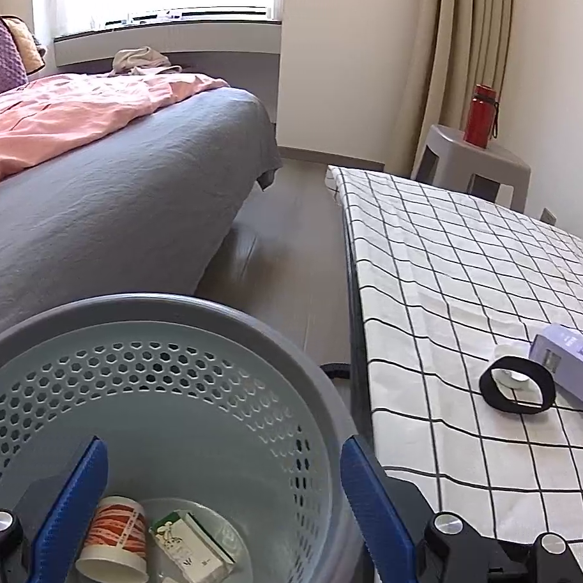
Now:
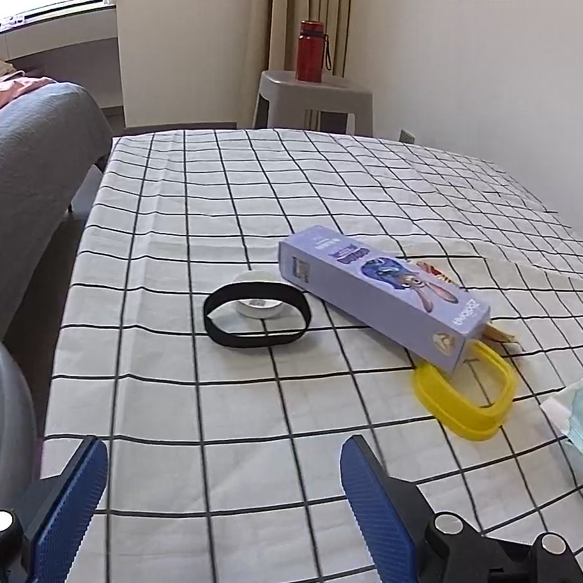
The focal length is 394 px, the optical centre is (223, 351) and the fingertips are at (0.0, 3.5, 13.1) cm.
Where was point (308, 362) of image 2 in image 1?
[544, 432]
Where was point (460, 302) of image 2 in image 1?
out of view
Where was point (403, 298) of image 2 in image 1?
out of view
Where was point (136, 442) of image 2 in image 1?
[453, 482]
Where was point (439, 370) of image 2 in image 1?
out of view
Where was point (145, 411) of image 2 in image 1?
[453, 455]
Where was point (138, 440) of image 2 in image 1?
[455, 480]
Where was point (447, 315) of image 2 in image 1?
out of view
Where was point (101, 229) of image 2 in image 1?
[374, 266]
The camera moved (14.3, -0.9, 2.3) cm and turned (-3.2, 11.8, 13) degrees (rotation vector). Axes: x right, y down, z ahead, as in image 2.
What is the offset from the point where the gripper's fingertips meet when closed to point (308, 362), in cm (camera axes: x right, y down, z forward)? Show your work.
Match in image 1: (544, 432)
Lens distortion: too large to triangulate
Depth by eye: about 23.8 cm
Right of the camera = (x - centre x) * depth / focal length = (308 - 223) * 23.8 / 394 = 5.1 cm
Down from the camera = (y - centre y) * depth / focal length = (362 - 351) * 23.8 / 394 = 0.7 cm
From the fingertips = (right, down, depth) - fingertips = (5.1, 0.7, 23.8) - (0.0, 3.5, 13.1) = (5.1, -2.8, 10.7) cm
Would the fingertips close on that exact spot? no
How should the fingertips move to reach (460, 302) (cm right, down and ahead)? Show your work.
Match in image 1: out of view, so can't triangulate
Depth by eye: about 20.4 cm
Right of the camera: about 14.2 cm
Down from the camera: about -2.9 cm
From the fingertips = (right, down, depth) - fingertips = (14.2, -2.9, 20.4) - (0.0, 3.5, 13.1) = (14.2, -6.4, 7.3) cm
Would the fingertips close on that exact spot? no
